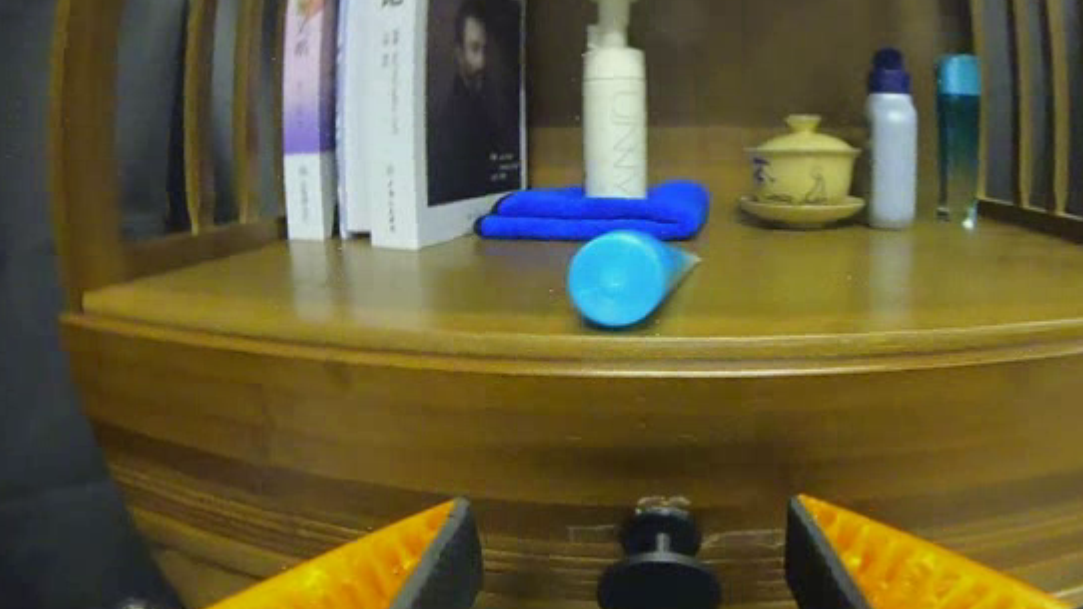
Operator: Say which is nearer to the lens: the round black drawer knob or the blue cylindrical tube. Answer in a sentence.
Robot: The closer one is the round black drawer knob.
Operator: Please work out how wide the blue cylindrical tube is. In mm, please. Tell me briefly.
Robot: Somewhere near 33 mm.
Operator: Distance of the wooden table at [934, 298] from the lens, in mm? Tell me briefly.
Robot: Roughly 241 mm.
